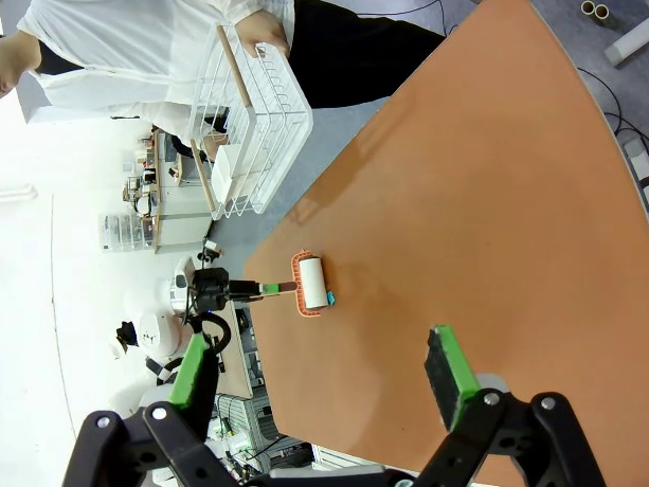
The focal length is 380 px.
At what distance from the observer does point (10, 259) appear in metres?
2.894

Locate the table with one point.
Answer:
[474,198]

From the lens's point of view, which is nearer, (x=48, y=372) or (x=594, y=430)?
(x=594, y=430)

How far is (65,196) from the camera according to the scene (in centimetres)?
341.7

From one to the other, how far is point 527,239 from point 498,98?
0.171 meters

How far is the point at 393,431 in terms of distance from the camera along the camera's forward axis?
62.1 cm

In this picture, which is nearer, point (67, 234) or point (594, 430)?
point (594, 430)

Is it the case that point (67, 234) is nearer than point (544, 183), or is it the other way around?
point (544, 183)

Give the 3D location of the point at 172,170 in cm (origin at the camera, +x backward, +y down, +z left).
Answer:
(-332.1, -67.4, 141.1)

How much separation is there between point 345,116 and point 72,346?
312.9 cm

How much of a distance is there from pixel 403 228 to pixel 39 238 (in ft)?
12.943

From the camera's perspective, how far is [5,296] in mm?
2748

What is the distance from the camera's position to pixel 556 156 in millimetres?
343

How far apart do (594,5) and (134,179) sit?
3.966 metres

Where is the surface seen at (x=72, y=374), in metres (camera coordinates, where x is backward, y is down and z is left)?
(-2.863, 1.199, 2.334)

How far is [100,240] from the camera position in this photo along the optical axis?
347.9 cm

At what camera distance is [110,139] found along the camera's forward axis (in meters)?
3.291

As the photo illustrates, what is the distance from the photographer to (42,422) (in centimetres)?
252.3
